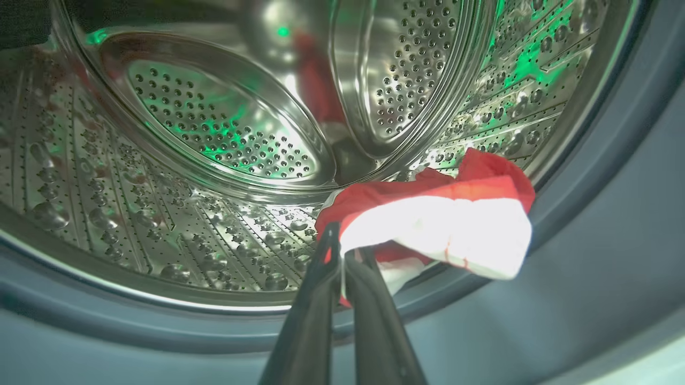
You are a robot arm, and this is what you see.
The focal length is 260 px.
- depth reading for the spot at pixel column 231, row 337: 181 mm
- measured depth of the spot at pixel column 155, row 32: 318 mm
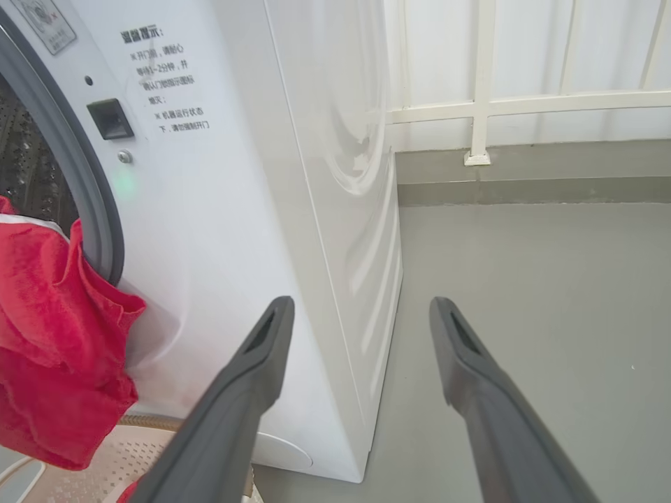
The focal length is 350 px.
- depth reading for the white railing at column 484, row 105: 992 mm
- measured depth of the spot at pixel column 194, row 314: 284 mm
